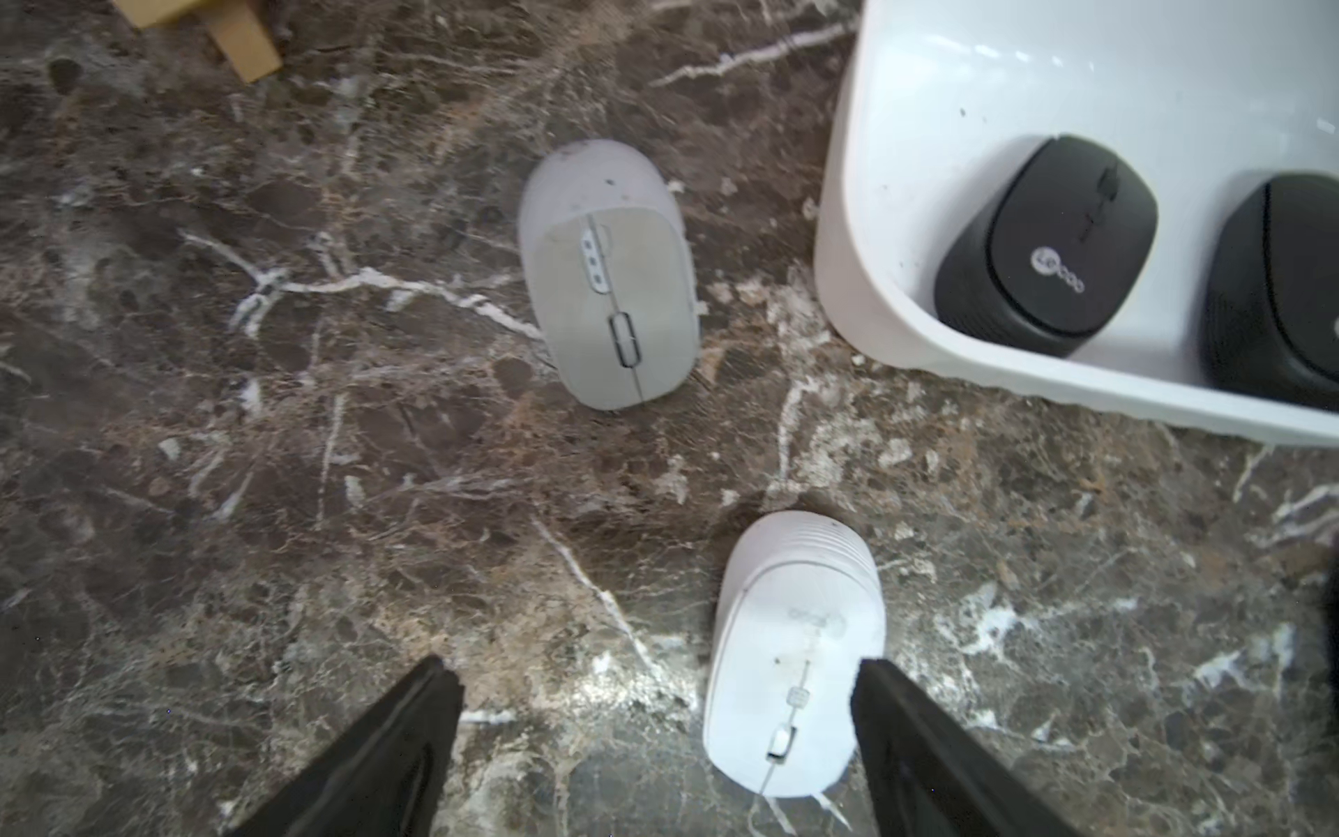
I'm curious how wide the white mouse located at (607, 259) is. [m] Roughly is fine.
0.06
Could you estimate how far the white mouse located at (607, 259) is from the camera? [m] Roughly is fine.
0.17
